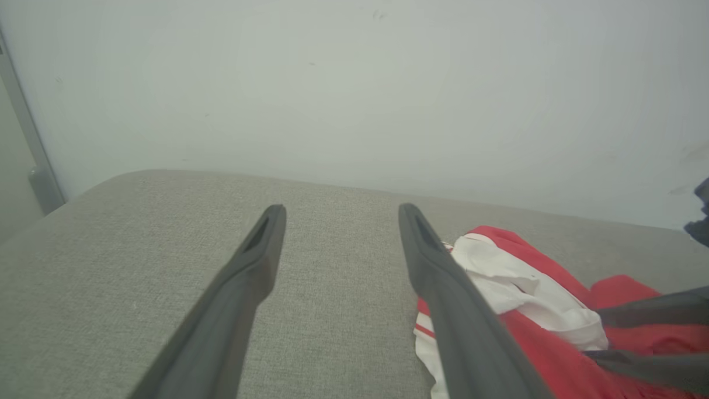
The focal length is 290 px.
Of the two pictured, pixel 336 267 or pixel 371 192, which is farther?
pixel 371 192

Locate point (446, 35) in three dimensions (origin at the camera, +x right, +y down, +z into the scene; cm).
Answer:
(15.9, -28.4, 48.5)

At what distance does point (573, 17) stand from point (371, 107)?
0.38 meters

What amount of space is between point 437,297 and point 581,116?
66.7 centimetres

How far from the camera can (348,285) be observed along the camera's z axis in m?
0.27

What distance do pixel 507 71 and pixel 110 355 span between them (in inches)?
25.59

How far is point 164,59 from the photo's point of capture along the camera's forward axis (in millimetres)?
507

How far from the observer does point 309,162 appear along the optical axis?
60.3cm

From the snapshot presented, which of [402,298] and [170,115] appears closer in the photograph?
[402,298]

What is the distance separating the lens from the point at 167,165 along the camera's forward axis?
0.61m

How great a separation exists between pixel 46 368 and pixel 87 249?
0.420ft

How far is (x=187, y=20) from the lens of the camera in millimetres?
476

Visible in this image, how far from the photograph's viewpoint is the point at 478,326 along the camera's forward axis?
0.06 metres

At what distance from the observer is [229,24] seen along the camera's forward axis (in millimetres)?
480

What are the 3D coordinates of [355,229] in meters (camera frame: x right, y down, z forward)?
(0.001, 0.037, 0.348)

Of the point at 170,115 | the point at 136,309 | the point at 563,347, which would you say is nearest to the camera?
the point at 563,347

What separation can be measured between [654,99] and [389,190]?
0.55m

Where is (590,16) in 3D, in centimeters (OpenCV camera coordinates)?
(40.8, -31.6, 46.7)

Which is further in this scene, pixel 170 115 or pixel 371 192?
pixel 170 115

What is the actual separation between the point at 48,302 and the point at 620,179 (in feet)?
3.07

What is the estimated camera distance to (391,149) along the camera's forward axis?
58.7cm

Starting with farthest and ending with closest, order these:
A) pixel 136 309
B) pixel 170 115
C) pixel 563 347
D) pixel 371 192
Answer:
pixel 170 115 → pixel 371 192 → pixel 136 309 → pixel 563 347

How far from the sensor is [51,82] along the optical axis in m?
0.53
